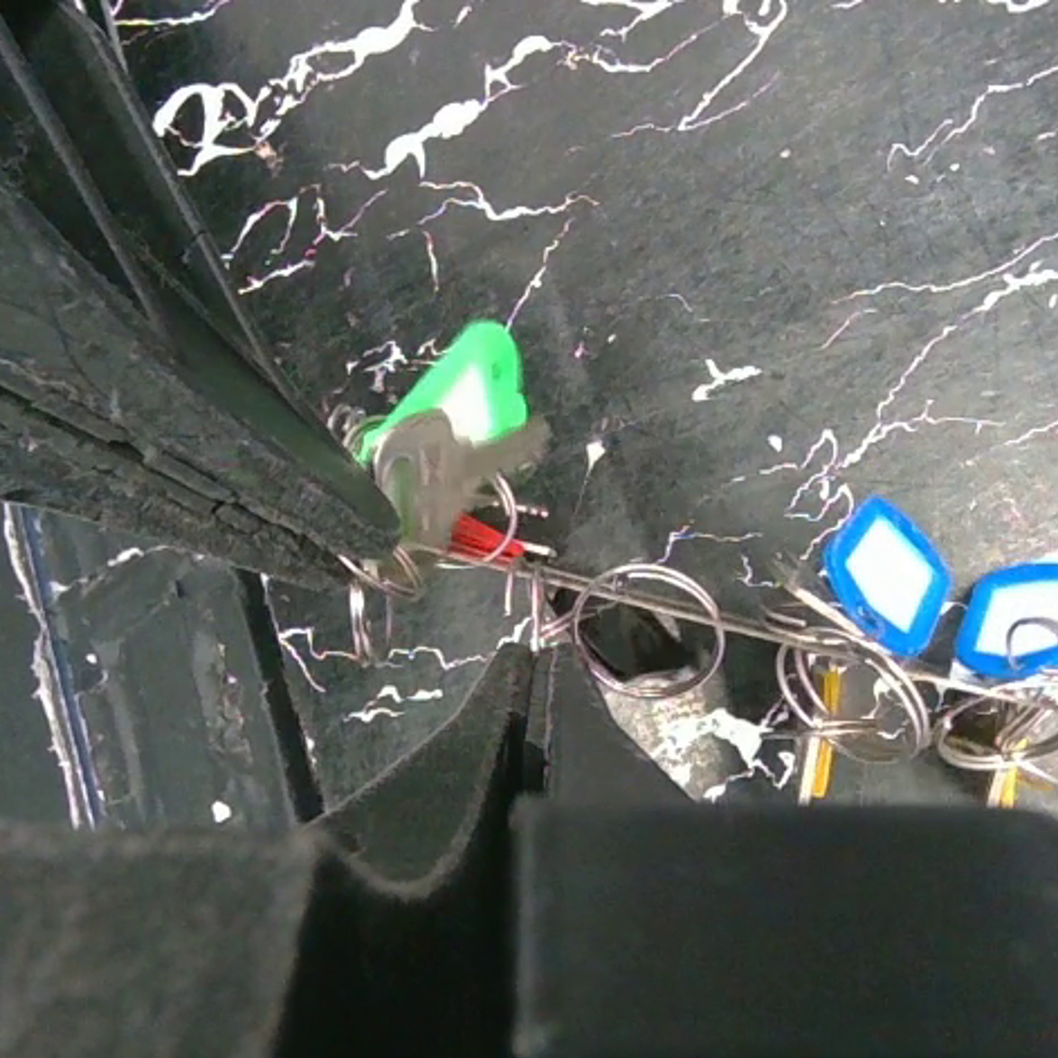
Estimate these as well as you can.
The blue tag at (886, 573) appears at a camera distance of 8 in.
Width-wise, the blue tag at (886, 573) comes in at 1 in.
